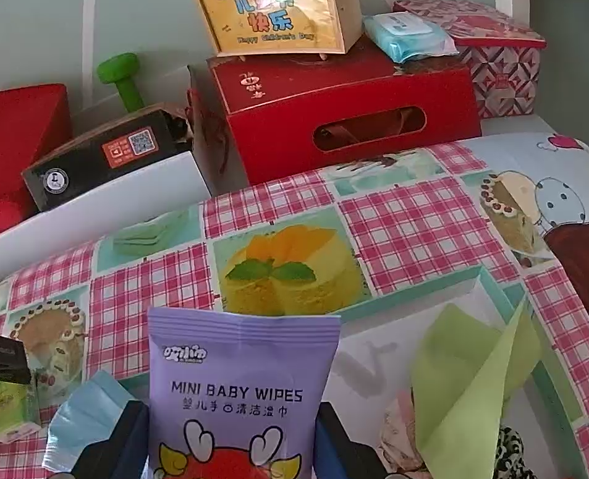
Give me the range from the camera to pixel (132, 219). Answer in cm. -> 41.9cm
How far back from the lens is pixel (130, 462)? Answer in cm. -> 7.9cm
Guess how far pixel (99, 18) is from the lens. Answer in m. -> 0.502m
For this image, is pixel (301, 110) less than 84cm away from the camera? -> Yes
